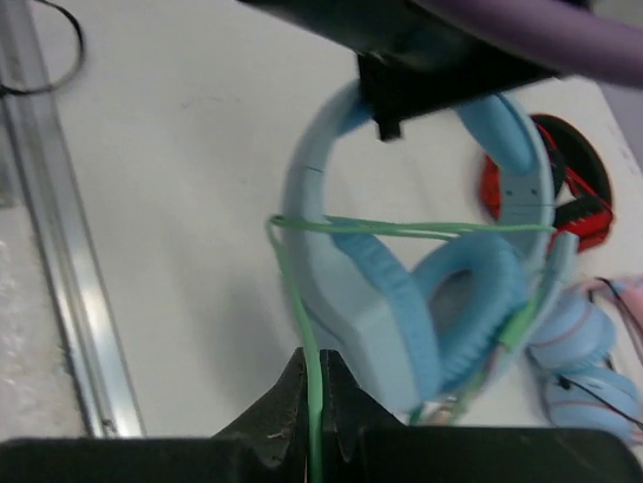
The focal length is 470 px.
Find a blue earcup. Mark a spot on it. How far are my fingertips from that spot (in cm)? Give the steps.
Where the fingertips would meet: pixel (309, 352), depth ≈ 14.9 cm
Blue earcup: pixel (576, 335), depth ≈ 43.8 cm
Ahead = object depth − fingertip depth = 43.8 − 14.9 = 28.9 cm
Right of the fingertips ≈ 25.0 cm
Down from the fingertips ≈ 3.0 cm
Straight-line distance = √(ahead² + right² + down²) = √(28.9² + 25.0² + 3.0²) = 38.3 cm
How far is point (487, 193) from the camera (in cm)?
50.4
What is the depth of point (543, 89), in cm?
62.2
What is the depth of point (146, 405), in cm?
38.0
